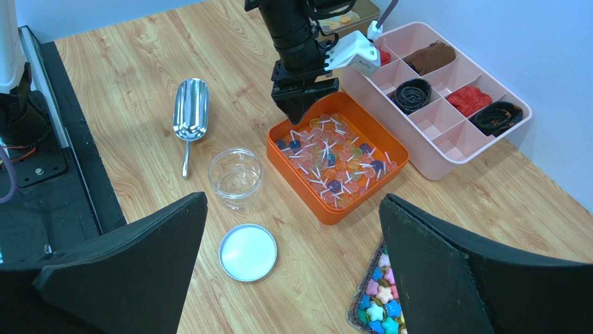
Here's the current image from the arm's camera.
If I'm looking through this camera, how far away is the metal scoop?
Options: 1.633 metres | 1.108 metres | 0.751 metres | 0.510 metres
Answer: 0.510 metres
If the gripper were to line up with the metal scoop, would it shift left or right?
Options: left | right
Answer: left
